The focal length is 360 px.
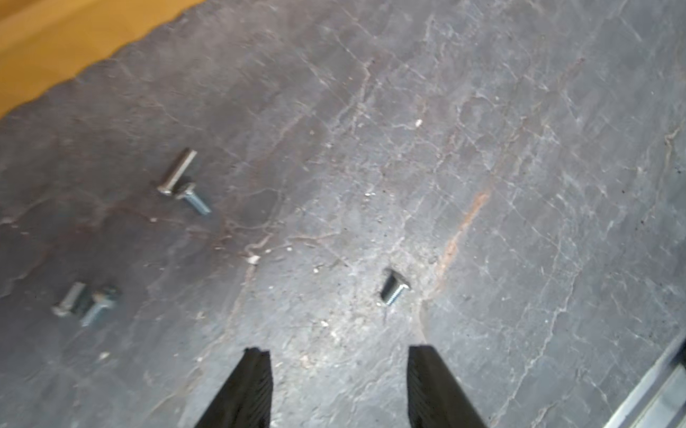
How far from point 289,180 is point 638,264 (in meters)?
0.239

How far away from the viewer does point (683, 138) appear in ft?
0.840

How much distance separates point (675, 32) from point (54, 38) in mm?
370

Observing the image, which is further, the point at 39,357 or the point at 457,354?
the point at 457,354

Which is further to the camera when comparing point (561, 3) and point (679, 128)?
point (679, 128)

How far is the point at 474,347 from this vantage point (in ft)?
0.698

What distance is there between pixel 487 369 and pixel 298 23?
0.678 ft

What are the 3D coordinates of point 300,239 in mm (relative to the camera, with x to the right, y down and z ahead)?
(-21, 11, 179)

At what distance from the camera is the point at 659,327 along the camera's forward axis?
0.255 metres

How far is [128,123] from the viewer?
0.152 metres

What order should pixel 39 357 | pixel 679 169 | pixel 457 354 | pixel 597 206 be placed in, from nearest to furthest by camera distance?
pixel 39 357
pixel 457 354
pixel 597 206
pixel 679 169

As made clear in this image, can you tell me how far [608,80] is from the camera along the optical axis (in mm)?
234

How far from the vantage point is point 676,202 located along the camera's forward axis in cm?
25.6

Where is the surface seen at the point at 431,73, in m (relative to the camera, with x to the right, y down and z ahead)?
(0.050, -0.075, 0.195)

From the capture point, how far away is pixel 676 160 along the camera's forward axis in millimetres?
255

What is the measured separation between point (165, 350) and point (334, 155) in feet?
0.377

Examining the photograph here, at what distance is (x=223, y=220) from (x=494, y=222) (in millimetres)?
152

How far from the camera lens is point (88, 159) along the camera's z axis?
149 mm

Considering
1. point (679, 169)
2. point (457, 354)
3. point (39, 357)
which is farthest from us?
point (679, 169)

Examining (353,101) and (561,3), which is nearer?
(353,101)

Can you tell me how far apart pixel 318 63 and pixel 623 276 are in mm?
235

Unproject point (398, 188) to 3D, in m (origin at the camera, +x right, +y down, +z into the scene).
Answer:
(0.030, -0.014, 0.193)

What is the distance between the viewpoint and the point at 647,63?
24.3 cm
